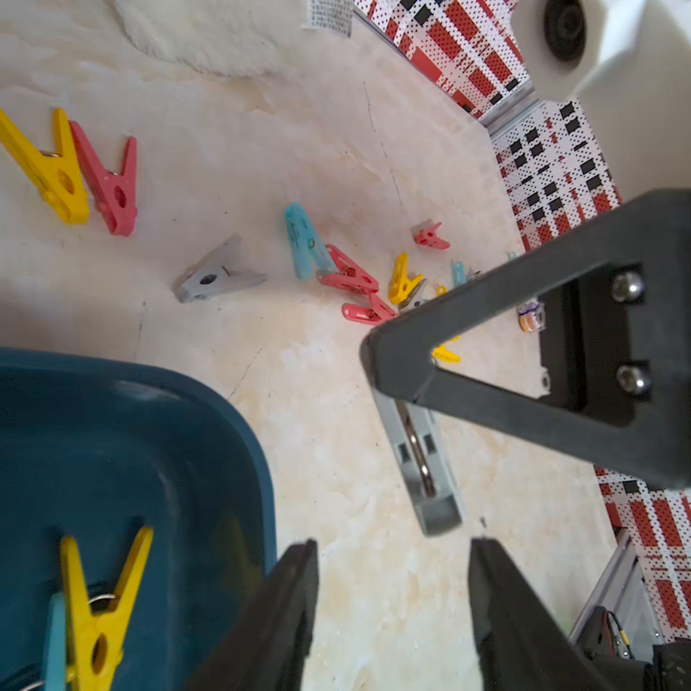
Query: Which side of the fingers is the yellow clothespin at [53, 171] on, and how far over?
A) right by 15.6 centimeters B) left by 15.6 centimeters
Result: B
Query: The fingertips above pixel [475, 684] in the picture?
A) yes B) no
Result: A
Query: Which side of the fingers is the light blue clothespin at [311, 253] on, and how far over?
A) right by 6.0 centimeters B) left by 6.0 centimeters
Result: B
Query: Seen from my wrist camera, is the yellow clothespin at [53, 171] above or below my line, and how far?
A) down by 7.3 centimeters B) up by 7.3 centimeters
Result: B
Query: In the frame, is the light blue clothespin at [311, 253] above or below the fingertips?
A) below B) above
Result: B
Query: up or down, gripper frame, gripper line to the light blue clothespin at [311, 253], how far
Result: up by 1.2 centimeters
